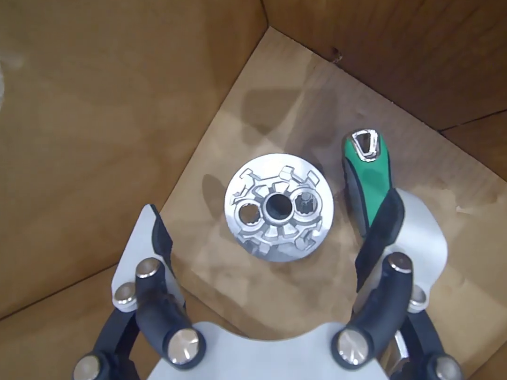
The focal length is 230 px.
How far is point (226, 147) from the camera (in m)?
0.18
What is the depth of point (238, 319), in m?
0.20
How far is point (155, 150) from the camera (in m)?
0.14
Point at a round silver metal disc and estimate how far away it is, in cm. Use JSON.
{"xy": [279, 207], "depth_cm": 12.3}
